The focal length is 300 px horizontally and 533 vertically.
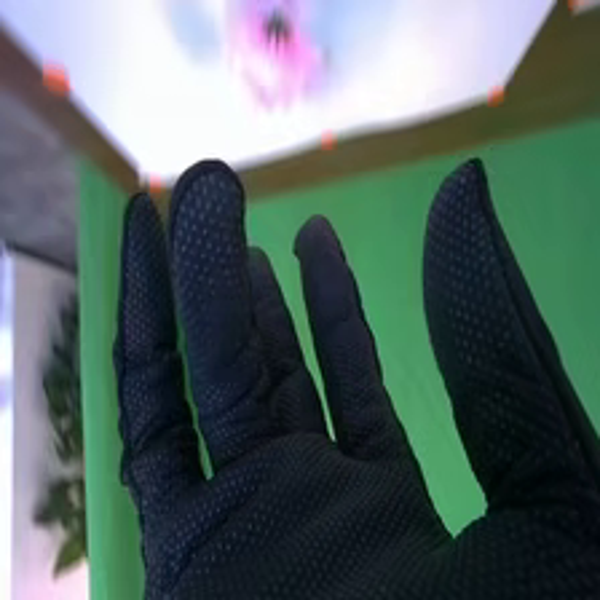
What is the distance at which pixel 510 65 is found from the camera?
0.879 feet

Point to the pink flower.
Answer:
[274,60]

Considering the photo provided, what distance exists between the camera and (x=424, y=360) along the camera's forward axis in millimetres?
421
